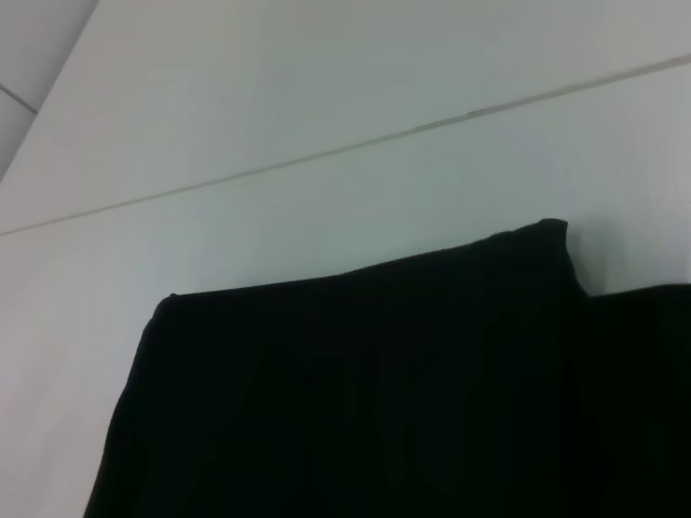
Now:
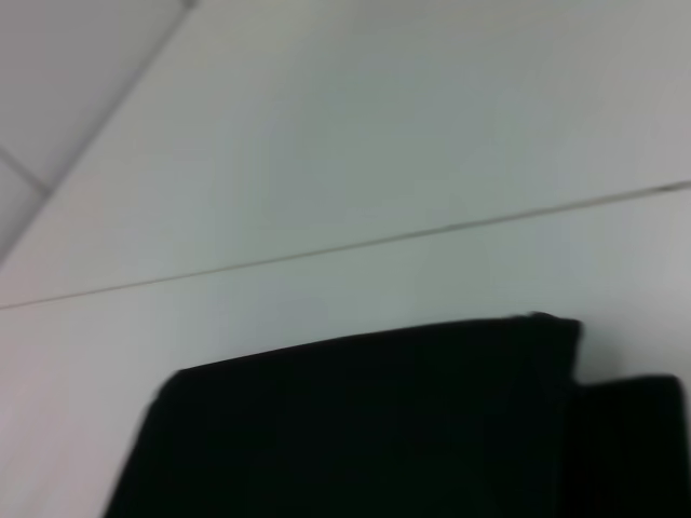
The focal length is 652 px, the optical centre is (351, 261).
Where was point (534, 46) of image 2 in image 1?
out of view
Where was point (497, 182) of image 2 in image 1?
[511, 60]
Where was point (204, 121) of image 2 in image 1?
[182, 18]
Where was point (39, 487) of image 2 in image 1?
[58, 412]
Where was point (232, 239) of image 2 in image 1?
[227, 145]
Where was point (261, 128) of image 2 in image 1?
[245, 22]
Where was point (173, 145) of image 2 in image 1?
[152, 48]
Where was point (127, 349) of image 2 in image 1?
[131, 268]
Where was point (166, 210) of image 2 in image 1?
[153, 120]
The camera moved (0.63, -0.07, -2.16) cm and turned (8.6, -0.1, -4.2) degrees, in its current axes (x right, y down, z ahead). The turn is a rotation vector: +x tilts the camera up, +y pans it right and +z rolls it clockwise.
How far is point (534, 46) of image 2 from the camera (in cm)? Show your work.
Match in image 1: out of view, so can't triangulate
Estimated depth ≈ 45.3 cm
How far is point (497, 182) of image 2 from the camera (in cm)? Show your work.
Match in image 1: (511, 60)
Lens distortion: small
Without the rotation = (511, 60) rotated by (-8.6, 0.1, 4.2) degrees = (517, 175)
Shift in x = 517 − 497 = 20 px
Pixels from centre = 517 − 351 = 166 px
Depth = (focal length × move right − pixels from centre × move ahead) ÷ shift = (652 × 0.63 − 166 × (-2.16)) ÷ 20 = (410.76 − (-358.56)) ÷ 20 = 769.32 ÷ 20 = 38.5 cm
